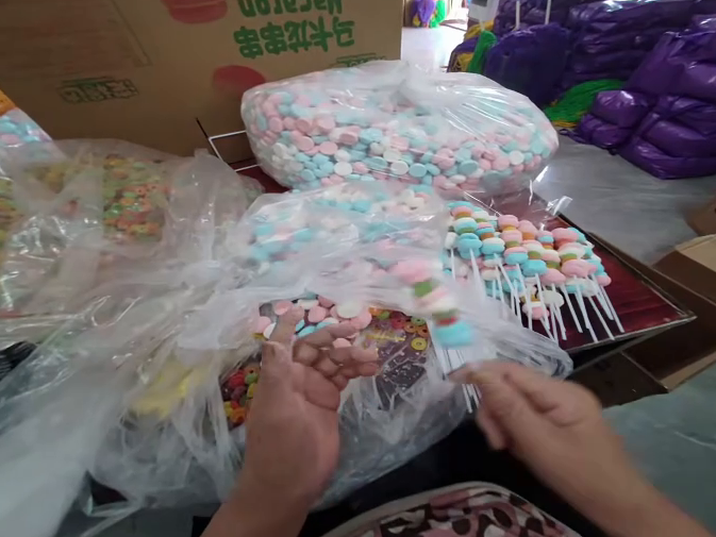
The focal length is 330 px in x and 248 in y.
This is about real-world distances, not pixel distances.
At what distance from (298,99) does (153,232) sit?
1.140 ft

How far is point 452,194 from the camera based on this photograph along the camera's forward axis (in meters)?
0.484

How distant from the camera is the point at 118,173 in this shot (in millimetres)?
545

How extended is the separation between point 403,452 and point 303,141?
20.44 inches

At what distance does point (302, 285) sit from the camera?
363 mm

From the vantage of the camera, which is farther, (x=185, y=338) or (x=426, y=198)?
(x=426, y=198)

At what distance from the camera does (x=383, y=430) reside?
1.089 feet

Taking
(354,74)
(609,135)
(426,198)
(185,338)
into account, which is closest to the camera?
(185,338)

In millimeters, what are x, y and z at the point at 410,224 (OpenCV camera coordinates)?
(54, -61, 332)

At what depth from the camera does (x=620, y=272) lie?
442mm

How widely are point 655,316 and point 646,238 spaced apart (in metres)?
1.206

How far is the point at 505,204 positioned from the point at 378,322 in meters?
0.304

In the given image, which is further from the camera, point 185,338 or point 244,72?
point 244,72

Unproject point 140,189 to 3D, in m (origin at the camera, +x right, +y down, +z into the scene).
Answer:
(-0.340, -0.166, 0.526)

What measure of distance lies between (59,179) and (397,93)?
60.5 cm

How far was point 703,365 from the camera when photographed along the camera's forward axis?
598mm

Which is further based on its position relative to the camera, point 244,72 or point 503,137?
point 244,72

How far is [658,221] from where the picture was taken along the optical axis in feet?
4.315

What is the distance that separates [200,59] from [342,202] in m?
0.416

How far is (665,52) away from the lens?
1285mm

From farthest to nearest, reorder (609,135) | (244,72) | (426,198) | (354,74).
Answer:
(609,135)
(244,72)
(354,74)
(426,198)

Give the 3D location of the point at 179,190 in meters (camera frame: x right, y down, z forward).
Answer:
(-0.271, -0.160, 0.507)

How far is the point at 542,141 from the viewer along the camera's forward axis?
479 millimetres
